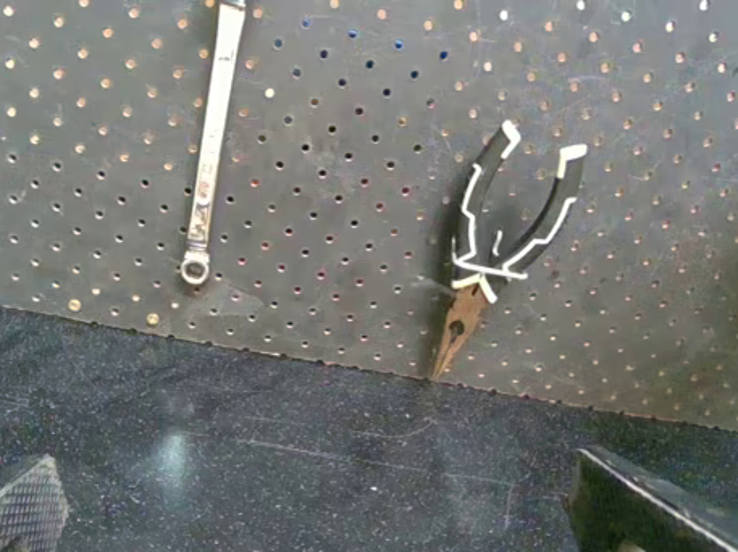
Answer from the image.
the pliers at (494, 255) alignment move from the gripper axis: 11cm to the right; 5cm down
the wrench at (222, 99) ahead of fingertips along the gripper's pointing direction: 23cm
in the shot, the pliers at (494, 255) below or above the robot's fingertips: Above
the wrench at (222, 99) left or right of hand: Left
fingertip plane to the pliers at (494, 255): 24cm
